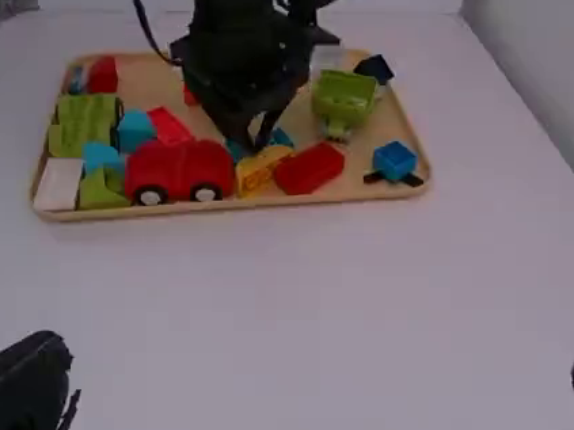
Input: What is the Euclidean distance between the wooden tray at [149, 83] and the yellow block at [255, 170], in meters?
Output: Roughly 0.219 m in a straight line.
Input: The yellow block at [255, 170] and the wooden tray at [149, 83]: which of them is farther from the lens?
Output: The farther one is the wooden tray.
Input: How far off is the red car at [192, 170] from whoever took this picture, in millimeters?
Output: Roughly 477 mm.
